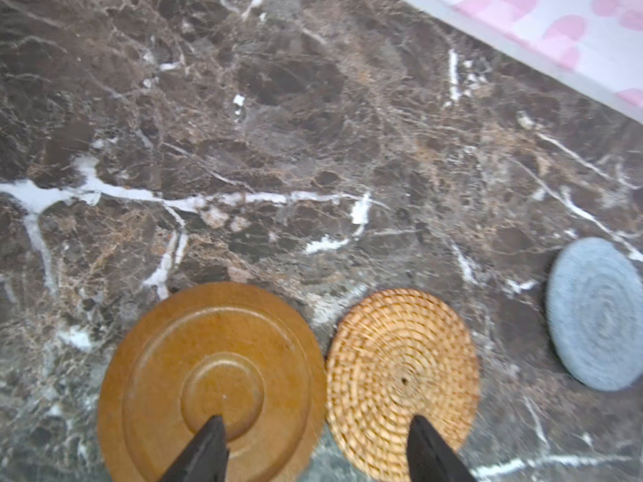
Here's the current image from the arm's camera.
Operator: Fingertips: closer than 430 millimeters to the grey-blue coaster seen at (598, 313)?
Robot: Yes
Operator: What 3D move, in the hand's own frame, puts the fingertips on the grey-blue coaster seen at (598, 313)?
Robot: Right 220 millimeters, then down 58 millimeters, then forward 131 millimeters
